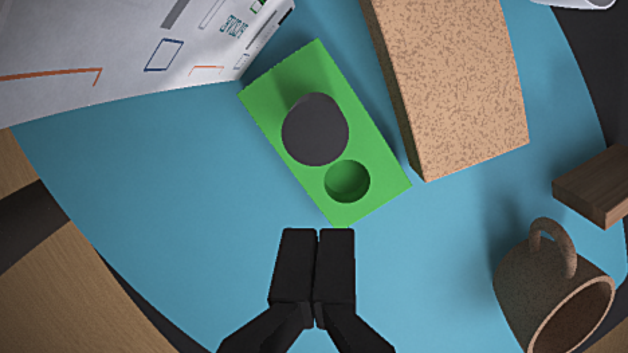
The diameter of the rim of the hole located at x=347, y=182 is 2.7 centimeters.
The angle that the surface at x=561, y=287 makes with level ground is 89 degrees.
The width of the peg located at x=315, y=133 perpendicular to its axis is 2.7 centimeters.
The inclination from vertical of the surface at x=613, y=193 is 0 degrees.
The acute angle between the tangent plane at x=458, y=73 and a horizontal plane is 0 degrees.
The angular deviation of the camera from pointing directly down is 19 degrees.
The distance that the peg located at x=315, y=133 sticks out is 4.8 centimeters.
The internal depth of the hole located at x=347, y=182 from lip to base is 1.6 centimeters.
